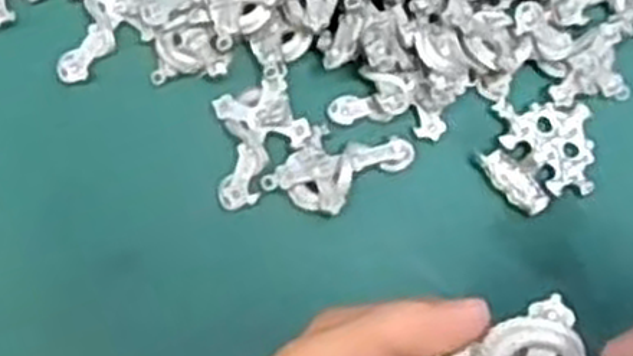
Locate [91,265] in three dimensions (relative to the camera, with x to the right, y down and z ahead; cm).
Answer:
(-7.7, 3.0, 36.7)

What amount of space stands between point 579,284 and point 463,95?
2.97 inches

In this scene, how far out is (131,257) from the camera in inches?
14.47

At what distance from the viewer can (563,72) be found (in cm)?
38.4

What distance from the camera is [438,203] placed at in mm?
374

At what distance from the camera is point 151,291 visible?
36.6cm

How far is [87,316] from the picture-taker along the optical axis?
0.364 m

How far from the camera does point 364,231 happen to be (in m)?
0.369

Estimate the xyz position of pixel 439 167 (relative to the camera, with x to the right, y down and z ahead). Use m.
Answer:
(0.042, -0.004, 0.377)

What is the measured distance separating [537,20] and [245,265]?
5.17 inches

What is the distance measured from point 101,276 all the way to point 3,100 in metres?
0.071

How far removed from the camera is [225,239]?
14.46 inches

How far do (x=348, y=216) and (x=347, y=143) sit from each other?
2.6 centimetres

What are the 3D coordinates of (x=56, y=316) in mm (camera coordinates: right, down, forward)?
(-88, 47, 364)

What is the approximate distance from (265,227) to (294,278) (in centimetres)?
2.0

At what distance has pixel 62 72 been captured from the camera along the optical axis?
0.374 m

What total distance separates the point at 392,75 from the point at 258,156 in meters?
0.054

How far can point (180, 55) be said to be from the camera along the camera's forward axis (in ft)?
1.231
